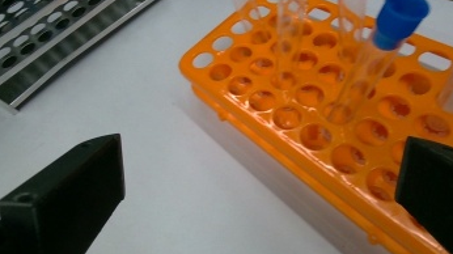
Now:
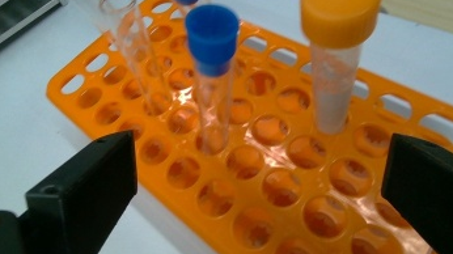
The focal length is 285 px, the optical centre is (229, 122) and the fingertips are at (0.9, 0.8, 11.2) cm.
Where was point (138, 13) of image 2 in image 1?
out of view
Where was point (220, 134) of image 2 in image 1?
[358, 104]
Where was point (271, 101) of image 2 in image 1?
[393, 83]
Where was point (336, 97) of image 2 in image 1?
out of view
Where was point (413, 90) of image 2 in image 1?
out of view
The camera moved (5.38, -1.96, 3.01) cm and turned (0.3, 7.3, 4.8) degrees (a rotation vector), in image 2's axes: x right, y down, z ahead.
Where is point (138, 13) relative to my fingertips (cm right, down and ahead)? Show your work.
In image 1: out of view, so can't triangulate
Depth by eye ~ 12.0 cm
Right of the camera = (x - centre x) * depth / focal length = (138 - 229) * 12.0 / 285 = -3.8 cm
Down from the camera = (y - centre y) * depth / focal length = (13 - 122) * 12.0 / 285 = -4.6 cm
Offset = (right, down, depth) - fingertips = (-3.8, -4.6, 12.0) - (0.9, 0.8, 11.2) = (-4.7, -5.4, 0.8) cm
Would the fingertips close on that exact spot? no
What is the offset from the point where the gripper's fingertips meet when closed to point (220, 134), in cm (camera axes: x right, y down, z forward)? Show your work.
In image 1: (358, 104)
Lens distortion: small
Corrected for the turn = (358, 104) rotated by (-0.3, -7.3, -4.8) degrees = (315, 98)
Parallax in x = 315 - 220 = 95 px
Pixels from centre = 315 - 229 = 86 px
Depth = (focal length * move right - pixels from centre * move ahead) / parallax = (285 * 5.38 - 86 * 3.01) / 95 = (1533.3 - 258.86) / 95 = 1274.44 / 95 = 13.4 cm
Right of the camera = (x - centre x) * depth / focal length = (220 - 229) * 13.4 / 285 = -0.4 cm
Down from the camera = (y - centre y) * depth / focal length = (134 - 122) * 13.4 / 285 = 0.6 cm
Offset = (right, down, depth) - fingertips = (-0.4, 0.6, 13.4) - (0.9, 0.8, 11.2) = (-1.3, -0.2, 2.2) cm
Would the fingertips close on that exact spot? no
